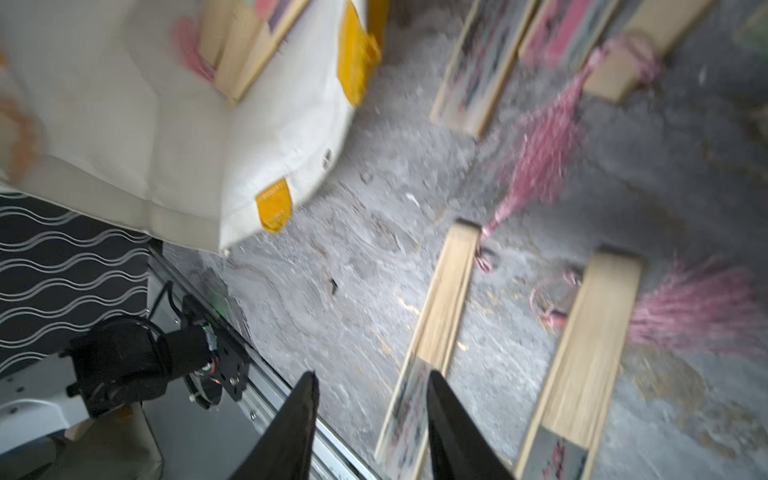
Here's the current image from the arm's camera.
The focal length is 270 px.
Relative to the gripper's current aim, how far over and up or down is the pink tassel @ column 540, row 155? right 4.0 in; up 2.2 in
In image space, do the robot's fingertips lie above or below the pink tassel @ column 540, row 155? below
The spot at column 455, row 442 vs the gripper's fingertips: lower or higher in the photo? lower
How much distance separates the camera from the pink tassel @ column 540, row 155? 6.5 in
